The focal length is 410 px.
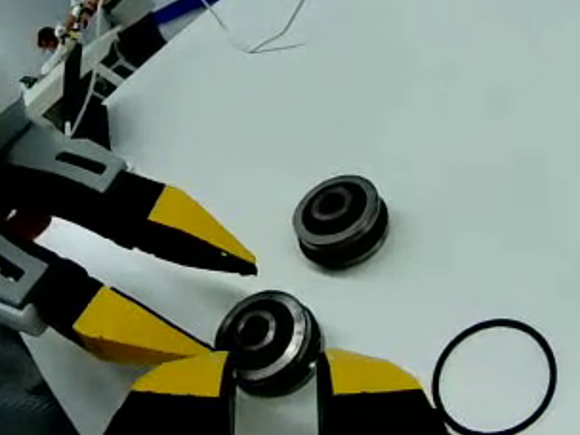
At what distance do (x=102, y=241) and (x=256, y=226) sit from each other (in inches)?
6.00

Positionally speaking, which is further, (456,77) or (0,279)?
(456,77)

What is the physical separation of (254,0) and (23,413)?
2.232ft

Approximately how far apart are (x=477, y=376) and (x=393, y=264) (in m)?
0.06

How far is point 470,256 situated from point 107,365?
0.635 feet

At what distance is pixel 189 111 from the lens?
40.1cm

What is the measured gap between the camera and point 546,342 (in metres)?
0.11

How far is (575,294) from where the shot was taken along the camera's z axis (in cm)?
11.8

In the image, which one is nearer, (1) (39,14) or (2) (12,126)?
(2) (12,126)

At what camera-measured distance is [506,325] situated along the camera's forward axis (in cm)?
12.6

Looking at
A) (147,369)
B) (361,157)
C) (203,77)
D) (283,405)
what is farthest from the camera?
(203,77)

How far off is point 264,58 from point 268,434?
371 mm

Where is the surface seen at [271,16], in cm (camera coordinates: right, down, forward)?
(-2.4, -27.9, 51.3)

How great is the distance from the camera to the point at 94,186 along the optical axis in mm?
152

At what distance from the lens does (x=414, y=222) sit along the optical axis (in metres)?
0.18

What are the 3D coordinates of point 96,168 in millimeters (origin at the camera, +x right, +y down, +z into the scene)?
(-84, -19, 161)

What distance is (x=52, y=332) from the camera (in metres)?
0.25

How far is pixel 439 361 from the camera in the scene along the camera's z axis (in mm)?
130

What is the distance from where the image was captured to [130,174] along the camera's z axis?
0.529ft

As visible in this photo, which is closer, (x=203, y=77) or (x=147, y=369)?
(x=147, y=369)

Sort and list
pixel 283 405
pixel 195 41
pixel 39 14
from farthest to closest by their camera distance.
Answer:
pixel 39 14 > pixel 195 41 > pixel 283 405

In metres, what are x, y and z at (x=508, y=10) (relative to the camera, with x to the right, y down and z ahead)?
(0.176, -0.157, 0.255)

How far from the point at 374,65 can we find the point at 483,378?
0.24 meters
